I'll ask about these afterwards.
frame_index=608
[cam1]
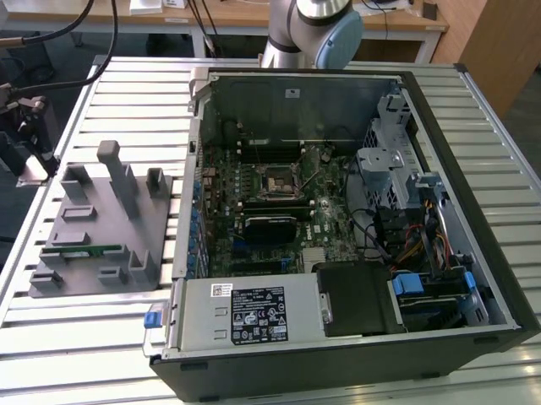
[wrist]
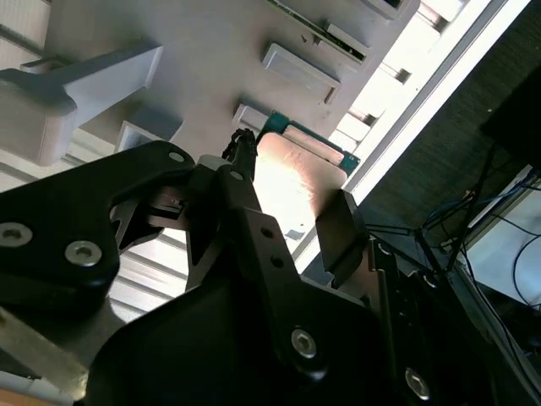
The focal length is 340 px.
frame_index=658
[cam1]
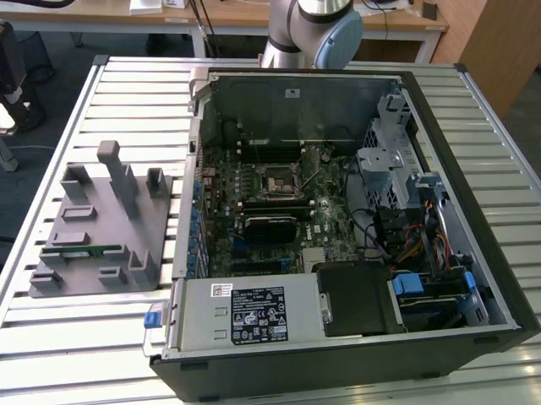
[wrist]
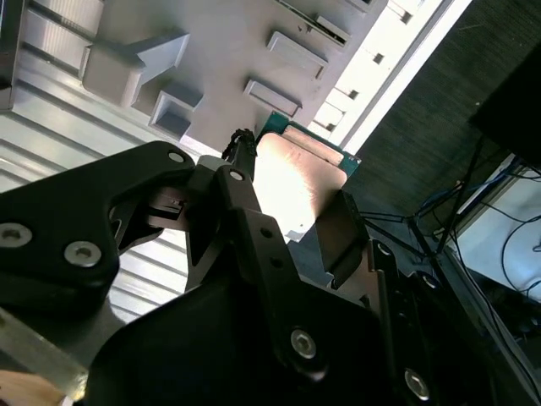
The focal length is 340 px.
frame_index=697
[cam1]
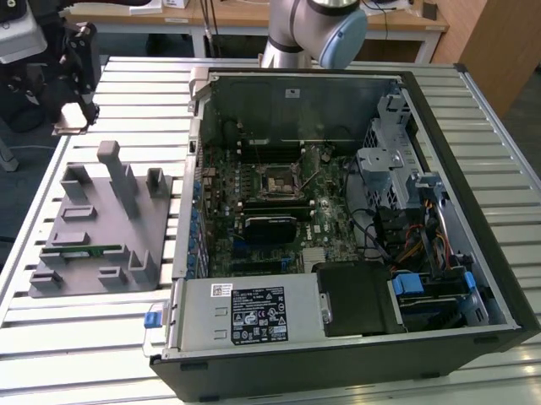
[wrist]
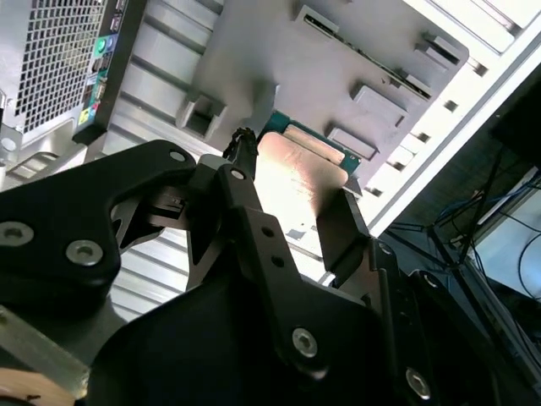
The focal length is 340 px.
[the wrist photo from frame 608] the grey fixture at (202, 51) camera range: 23.9 cm.
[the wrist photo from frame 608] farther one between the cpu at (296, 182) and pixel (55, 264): The cpu at (296, 182).
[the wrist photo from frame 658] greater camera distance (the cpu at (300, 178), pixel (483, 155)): Pixel (483, 155).
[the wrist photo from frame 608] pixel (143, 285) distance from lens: 37.5 cm.
